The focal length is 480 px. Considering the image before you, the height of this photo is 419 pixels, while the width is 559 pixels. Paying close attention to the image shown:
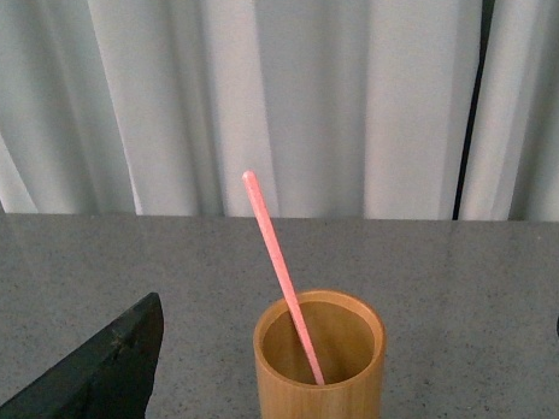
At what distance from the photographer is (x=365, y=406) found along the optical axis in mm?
278

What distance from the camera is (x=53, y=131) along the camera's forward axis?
647mm

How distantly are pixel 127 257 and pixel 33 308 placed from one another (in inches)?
4.54

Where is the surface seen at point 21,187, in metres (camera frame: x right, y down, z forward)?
(-0.354, -0.031, 0.682)

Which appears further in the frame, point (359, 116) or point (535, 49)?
point (359, 116)

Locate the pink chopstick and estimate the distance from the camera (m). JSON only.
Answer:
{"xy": [278, 267], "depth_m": 0.311}

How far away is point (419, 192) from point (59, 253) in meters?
0.463

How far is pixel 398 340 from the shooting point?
0.458 m

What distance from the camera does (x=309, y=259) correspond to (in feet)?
1.890

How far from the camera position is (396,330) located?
1.539 ft

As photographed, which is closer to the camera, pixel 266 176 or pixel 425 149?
pixel 425 149

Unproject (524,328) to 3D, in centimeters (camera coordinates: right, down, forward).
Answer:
(24.3, 11.8, 45.9)

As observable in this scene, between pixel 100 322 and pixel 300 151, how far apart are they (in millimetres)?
302

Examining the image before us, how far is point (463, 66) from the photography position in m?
0.525

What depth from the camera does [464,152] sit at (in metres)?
0.614

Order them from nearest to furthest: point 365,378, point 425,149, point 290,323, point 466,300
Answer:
point 365,378
point 290,323
point 466,300
point 425,149

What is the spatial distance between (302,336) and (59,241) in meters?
0.443

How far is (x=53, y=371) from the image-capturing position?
0.078 m
